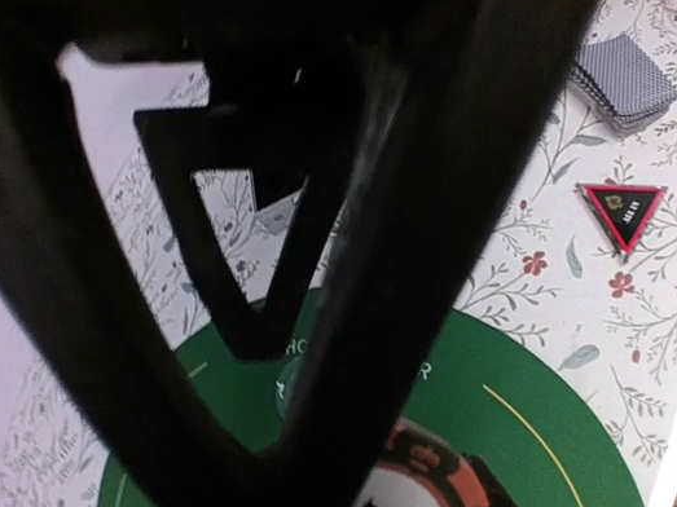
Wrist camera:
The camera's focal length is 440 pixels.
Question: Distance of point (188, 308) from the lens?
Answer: Approximately 41.4 centimeters.

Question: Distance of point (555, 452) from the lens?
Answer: Approximately 22.4 centimeters.

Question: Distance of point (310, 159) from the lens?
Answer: Approximately 12.2 centimeters.

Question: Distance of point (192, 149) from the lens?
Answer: Approximately 11.7 centimeters.

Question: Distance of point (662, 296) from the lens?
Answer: Approximately 23.1 centimeters.

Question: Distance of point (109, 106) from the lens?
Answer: Approximately 57.0 centimeters.

